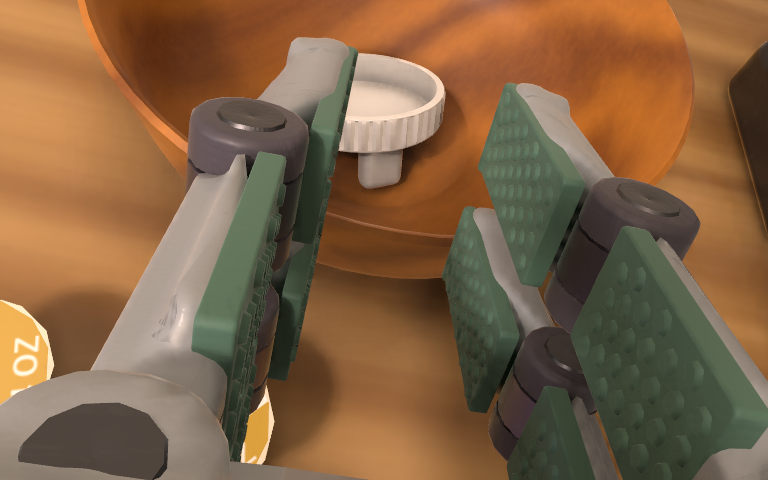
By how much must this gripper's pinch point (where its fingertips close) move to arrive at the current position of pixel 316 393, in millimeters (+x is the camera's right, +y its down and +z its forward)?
(-28, 60, 96)

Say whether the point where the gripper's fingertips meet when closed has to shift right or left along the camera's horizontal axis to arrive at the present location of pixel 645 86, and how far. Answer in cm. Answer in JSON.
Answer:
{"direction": "right", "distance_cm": 9.9}

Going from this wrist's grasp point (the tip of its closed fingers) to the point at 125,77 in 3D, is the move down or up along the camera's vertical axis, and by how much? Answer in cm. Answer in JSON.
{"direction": "up", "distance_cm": 3.9}

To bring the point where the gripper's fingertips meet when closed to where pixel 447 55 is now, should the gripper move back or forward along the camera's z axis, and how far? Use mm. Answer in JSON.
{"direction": "forward", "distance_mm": 186}

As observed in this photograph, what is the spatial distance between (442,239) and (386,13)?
0.185 metres

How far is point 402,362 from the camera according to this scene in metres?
0.238

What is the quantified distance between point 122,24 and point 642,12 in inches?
8.00

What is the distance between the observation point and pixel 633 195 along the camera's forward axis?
3.58 inches

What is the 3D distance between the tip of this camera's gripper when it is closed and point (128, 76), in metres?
0.117

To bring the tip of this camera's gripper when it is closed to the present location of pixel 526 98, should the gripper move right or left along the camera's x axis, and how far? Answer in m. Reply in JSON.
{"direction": "right", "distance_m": 0.023}

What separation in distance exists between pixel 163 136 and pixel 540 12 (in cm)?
20.5

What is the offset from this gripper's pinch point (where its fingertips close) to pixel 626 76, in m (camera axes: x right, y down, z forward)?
(0.096, -0.062, 0.137)

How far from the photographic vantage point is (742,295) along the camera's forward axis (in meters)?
0.292

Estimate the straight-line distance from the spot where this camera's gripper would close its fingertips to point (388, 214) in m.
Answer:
0.132

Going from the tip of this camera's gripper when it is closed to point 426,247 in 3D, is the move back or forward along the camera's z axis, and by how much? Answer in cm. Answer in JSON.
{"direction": "forward", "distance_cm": 4.4}

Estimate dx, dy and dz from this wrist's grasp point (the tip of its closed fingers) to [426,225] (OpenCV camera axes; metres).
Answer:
(0.012, 0.000, 0.127)

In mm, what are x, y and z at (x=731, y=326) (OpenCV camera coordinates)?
(153, 38, 281)

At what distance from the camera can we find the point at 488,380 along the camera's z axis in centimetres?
11.6

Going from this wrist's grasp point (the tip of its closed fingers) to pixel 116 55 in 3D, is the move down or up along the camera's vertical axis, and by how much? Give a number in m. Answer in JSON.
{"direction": "up", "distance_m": 0.050}

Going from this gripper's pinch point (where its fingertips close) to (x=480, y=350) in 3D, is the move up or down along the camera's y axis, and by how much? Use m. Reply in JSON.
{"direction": "down", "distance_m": 0.027}
